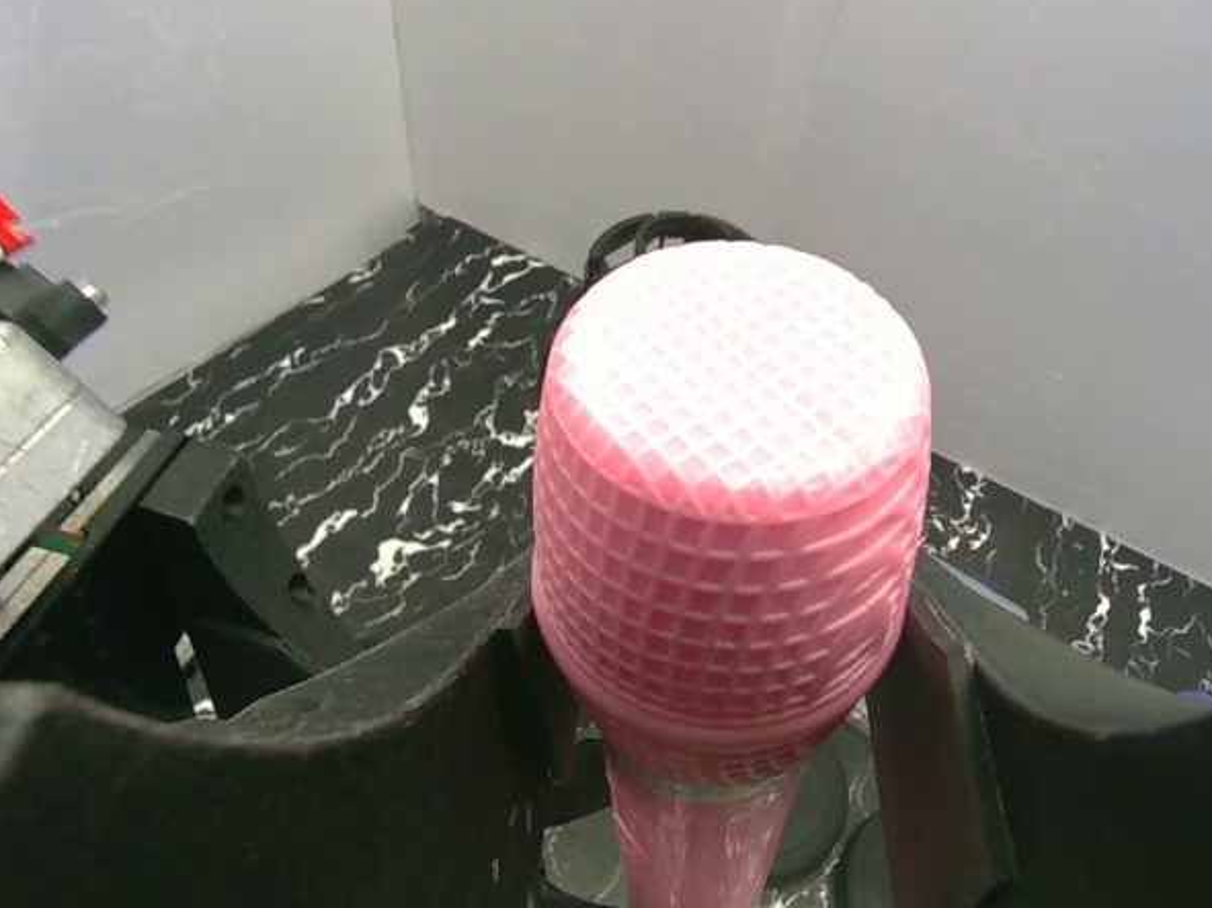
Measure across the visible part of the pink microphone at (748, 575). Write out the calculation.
True size ≈ 4.2 cm
Opposite edges: (533, 571), (909, 579)
Size in pixels = √((909 - 533)² + (579 - 571)²) = 376 px
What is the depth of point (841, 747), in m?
0.58
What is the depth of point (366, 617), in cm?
59.3
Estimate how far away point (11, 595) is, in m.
0.16
